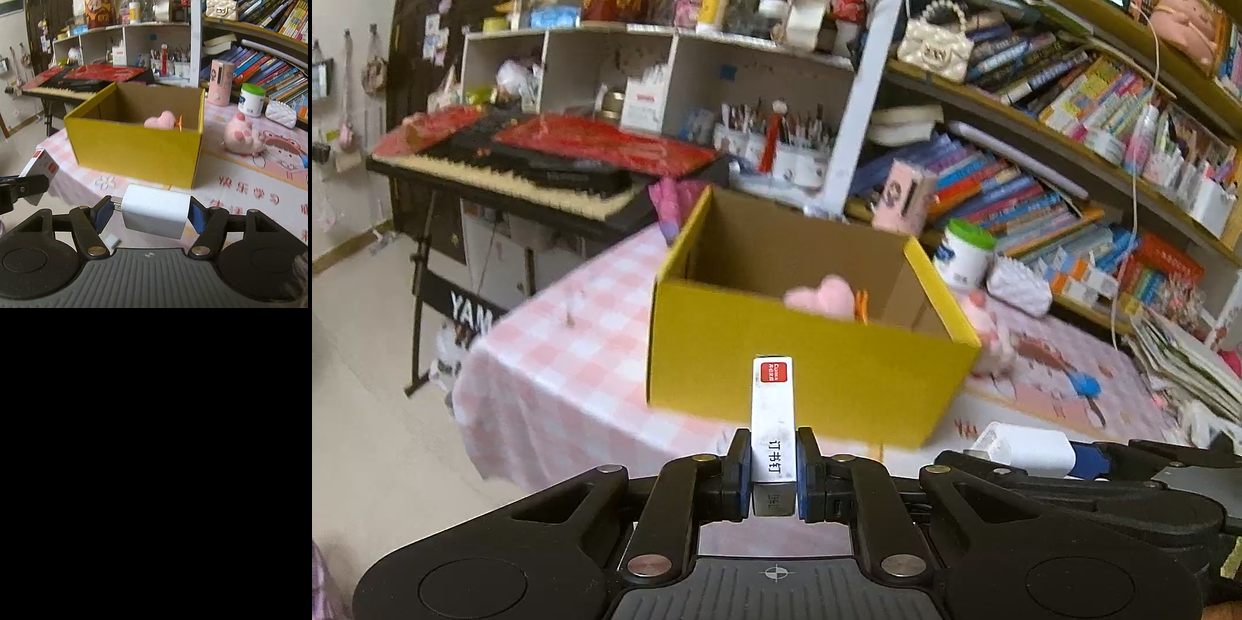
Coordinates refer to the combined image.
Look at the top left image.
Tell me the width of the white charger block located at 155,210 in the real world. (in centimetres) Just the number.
4.6
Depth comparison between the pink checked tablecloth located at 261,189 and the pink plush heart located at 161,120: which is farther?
pink plush heart
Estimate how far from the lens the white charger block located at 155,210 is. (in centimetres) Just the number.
11.5
